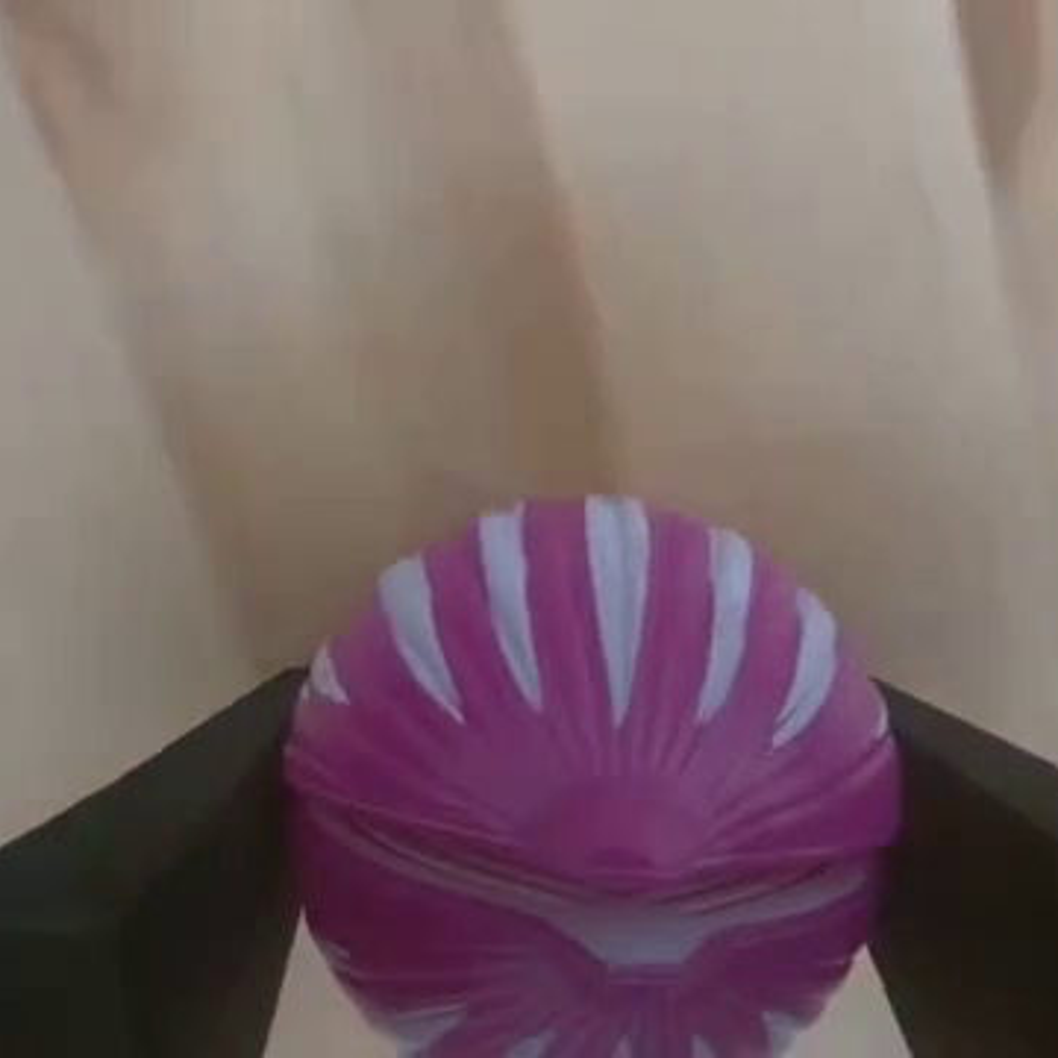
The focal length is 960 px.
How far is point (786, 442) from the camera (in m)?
0.105
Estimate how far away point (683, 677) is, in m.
0.077
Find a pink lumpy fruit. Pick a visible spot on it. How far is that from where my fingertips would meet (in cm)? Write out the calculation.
Where the fingertips would meet: at (575, 701), depth ≈ 10.9 cm
Pink lumpy fruit: at (592, 750), depth ≈ 7.6 cm
Ahead = object depth − fingertip depth = 7.6 − 10.9 = -3.3 cm
Right of the fingertips ≈ -0.2 cm
Down from the fingertips ≈ -0.2 cm
Total distance = √(ahead² + right² + down²) = √((-3.3)² + (-0.2)² + (-0.2)²) = 3.3 cm
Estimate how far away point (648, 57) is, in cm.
9.7
